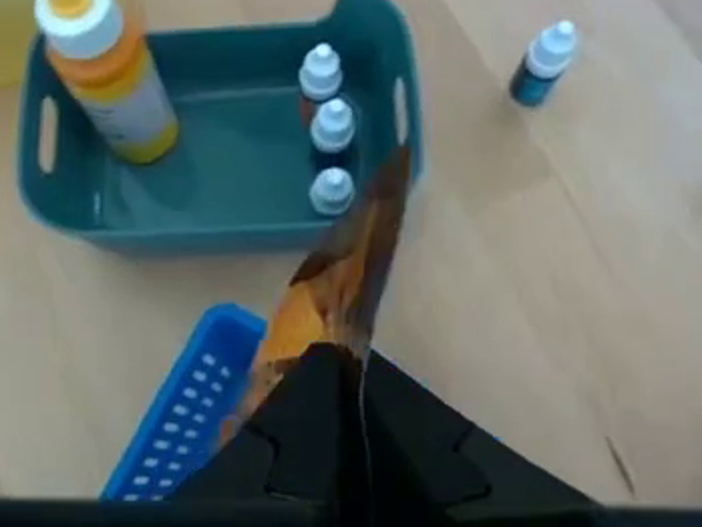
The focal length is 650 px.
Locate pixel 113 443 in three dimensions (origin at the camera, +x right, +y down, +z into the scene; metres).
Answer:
(-0.101, 0.077, 0.267)

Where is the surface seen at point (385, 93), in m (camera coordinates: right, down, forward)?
(0.014, -0.074, 0.285)

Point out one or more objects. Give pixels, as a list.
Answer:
- flat brown packet (342, 276)

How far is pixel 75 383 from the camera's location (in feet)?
0.896

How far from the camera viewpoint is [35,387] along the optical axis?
271 mm

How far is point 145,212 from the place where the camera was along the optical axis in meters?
0.295

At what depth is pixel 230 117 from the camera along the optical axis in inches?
12.18

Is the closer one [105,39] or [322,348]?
[322,348]

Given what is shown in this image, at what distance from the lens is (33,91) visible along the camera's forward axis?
0.815 feet

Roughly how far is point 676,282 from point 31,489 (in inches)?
11.54

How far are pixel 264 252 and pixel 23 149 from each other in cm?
11.1

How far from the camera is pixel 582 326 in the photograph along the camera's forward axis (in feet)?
0.969

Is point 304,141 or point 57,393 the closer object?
point 57,393

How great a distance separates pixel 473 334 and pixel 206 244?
0.122m

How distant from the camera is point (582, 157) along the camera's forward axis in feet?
1.043

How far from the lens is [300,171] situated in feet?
0.996

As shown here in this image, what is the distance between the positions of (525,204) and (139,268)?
0.589ft

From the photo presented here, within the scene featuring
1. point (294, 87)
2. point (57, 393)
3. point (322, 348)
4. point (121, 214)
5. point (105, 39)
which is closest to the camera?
point (322, 348)
